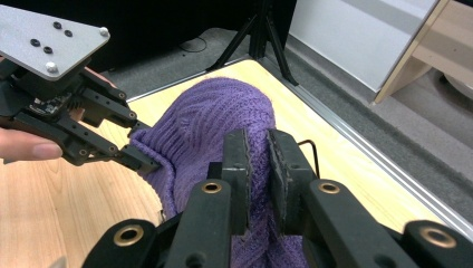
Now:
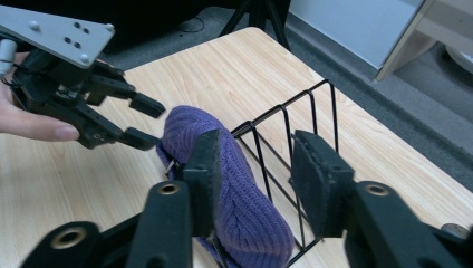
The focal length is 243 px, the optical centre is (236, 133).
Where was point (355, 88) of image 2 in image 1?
[353, 110]
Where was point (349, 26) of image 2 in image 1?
[348, 49]
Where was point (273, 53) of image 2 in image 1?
[269, 86]
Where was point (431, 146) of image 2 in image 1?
[429, 171]
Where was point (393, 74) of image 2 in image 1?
[391, 96]
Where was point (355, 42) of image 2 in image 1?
[353, 66]
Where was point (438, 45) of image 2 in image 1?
[435, 69]
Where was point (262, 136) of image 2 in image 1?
hidden
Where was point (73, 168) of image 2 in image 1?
[69, 204]
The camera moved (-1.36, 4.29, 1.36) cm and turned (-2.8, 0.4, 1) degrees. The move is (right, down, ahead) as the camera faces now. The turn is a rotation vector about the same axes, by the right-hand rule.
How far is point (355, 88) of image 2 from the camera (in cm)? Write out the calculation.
Same point in image 1: (353, 110)
Lens distortion: small
Without the rotation = (353, 110) rotated by (2.8, -0.4, -1) degrees = (351, 96)
Disparity in y = 96 - 88 = 8 px, too small to triangulate
Estimated depth ~ 132.7 cm
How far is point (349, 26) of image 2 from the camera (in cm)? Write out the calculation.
Same point in image 1: (348, 49)
Lens distortion: small
Without the rotation = (348, 49) rotated by (2.8, -0.4, -1) degrees = (346, 34)
Disparity in y = 34 - 26 = 8 px, too small to triangulate
Estimated depth ~ 133.8 cm
